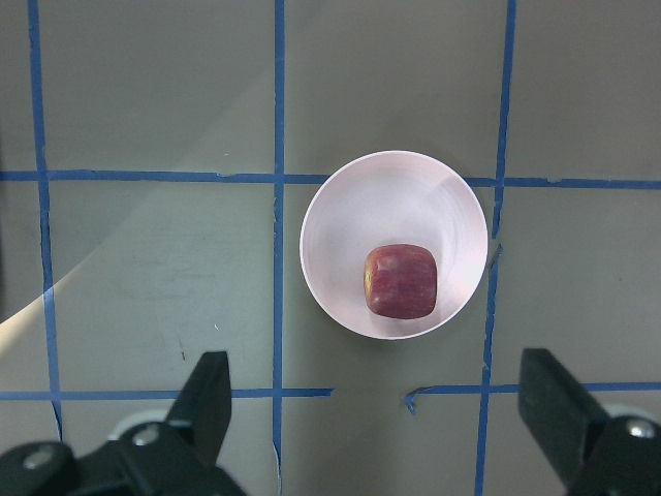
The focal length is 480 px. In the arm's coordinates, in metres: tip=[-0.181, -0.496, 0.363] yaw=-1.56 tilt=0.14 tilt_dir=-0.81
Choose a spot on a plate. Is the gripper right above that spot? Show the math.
Plate: at (346, 206)
Spot straight below the gripper: (324, 246)
Gap right in the picture ≈ 0.023 m
Gap up in the picture ≈ 0.041 m
Picture right, in the arm's axes = (cos(yaw), sin(yaw)) = (cos(-1.56), sin(-1.56)) = (0.011, -1.000)
Picture up, in the arm's axes = (-sin(yaw), cos(yaw)) = (1.000, 0.011)
Move = gap right × picture right + gap up × picture up = 0.023 × (0.011, -1.000) + 0.041 × (1.000, 0.011) = (0.041, -0.023) m
Goal = tip + move = (-0.181, -0.496) + (0.041, -0.023) = (-0.140, -0.519) m
Length of the move = √(0.041² + (-0.023)²) = 0.047 m
Lined up (within 0.02 m)? 0.047 ≥ 0.02, so no
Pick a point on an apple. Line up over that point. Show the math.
Apple: at (400, 279)
Spot straight below the gripper: (324, 246)
Gap right in the picture ≈ 0.066 m
Gap up in the picture ≈ -0.026 m
Picture right, in the arm's axes = (cos(yaw), sin(yaw)) = (cos(-1.56), sin(-1.56)) = (0.011, -1.000)
Picture up, in the arm's axes = (-sin(yaw), cos(yaw)) = (1.000, 0.011)
Move = gap right × picture right + gap up × picture up = 0.066 × (0.011, -1.000) + (-0.026) × (1.000, 0.011) = (-0.025, -0.066) m
Goal = tip + move = (-0.181, -0.496) + (-0.025, -0.066) = (-0.206, -0.562) m
Length of the move = √((-0.025)² + (-0.066)²) = 0.071 m
Lined up before moving (within 0.02 m)? 0.071 ≥ 0.02, so no
